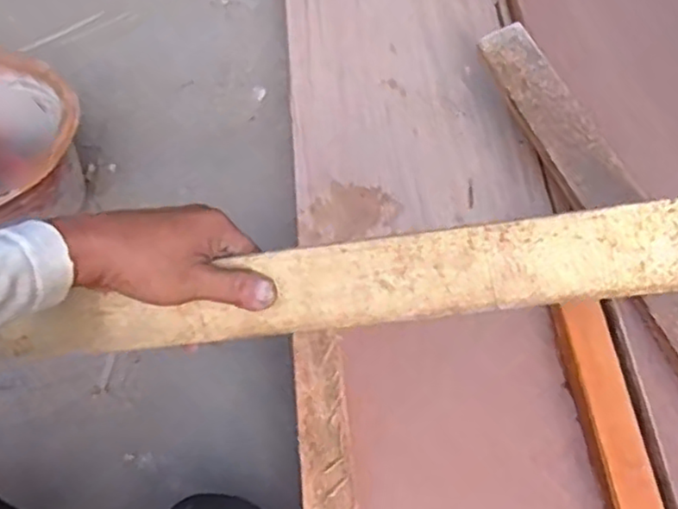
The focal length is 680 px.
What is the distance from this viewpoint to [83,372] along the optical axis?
842mm

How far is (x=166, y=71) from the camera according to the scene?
1.071 metres

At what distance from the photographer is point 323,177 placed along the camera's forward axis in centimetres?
82.7

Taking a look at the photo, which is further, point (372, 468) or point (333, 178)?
point (333, 178)

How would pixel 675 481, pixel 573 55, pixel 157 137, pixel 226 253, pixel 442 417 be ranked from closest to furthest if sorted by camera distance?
pixel 226 253 < pixel 675 481 < pixel 442 417 < pixel 573 55 < pixel 157 137

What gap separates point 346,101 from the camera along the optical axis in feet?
2.921

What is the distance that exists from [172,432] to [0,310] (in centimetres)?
40.3

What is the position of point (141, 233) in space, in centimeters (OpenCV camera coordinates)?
(-12.6, -1.3, 45.8)

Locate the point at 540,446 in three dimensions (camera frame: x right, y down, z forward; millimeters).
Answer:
(192, 183, 622)

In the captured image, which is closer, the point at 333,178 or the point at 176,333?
the point at 176,333

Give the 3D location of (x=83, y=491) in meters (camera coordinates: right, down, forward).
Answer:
(-0.277, 0.260, 0.770)

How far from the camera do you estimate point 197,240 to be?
0.468 metres

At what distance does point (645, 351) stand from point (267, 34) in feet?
2.465

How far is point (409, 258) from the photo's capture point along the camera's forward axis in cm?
43.1

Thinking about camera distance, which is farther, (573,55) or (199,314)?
(573,55)

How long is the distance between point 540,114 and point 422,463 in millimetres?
389

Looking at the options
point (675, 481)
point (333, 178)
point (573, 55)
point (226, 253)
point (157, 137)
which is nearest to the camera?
point (226, 253)

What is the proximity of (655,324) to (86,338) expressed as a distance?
475 mm

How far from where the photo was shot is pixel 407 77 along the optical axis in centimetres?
89.8

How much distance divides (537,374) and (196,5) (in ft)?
2.727

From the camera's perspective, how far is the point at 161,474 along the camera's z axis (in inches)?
30.67

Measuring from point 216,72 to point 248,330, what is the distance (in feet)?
2.199

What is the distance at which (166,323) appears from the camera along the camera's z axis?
499 mm
